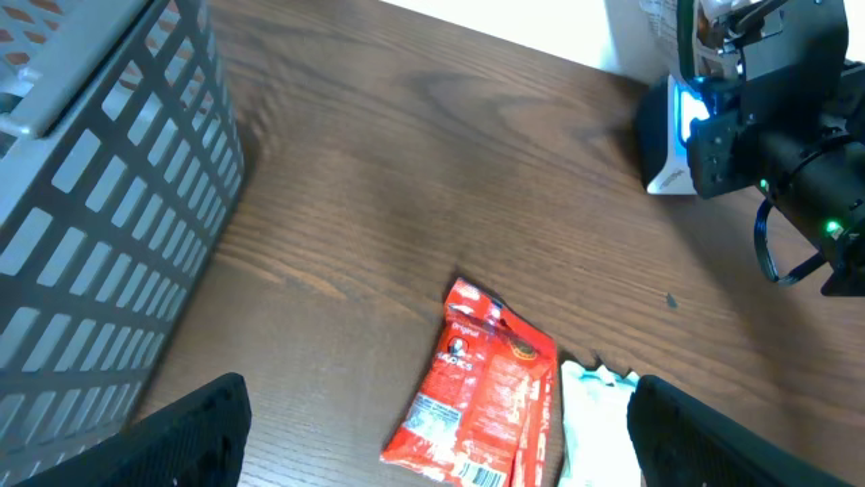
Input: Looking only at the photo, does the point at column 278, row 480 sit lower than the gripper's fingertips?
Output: Yes.
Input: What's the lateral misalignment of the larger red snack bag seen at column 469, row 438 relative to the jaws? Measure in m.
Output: 0.028 m right.
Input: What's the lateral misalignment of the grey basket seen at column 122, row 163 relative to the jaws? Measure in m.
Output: 0.144 m left.
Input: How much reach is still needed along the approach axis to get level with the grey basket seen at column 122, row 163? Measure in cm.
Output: 12.5 cm.
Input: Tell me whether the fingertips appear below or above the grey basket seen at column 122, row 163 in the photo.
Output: Below.
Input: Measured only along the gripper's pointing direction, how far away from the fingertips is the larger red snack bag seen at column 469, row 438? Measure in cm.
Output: 18.3 cm.
